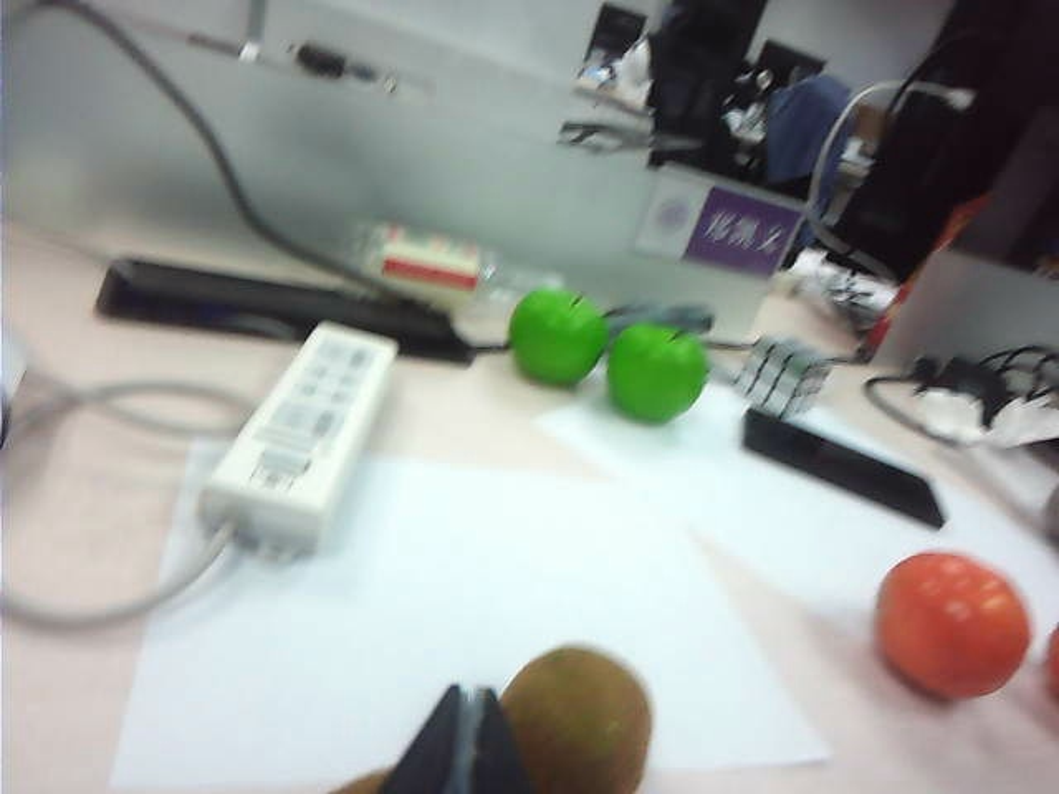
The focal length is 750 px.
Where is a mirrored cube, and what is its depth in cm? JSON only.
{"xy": [785, 374], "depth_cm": 70.9}
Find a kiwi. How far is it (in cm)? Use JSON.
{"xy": [581, 720], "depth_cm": 26.5}
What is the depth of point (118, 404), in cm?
42.3
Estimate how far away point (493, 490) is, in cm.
46.1
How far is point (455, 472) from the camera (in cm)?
46.5
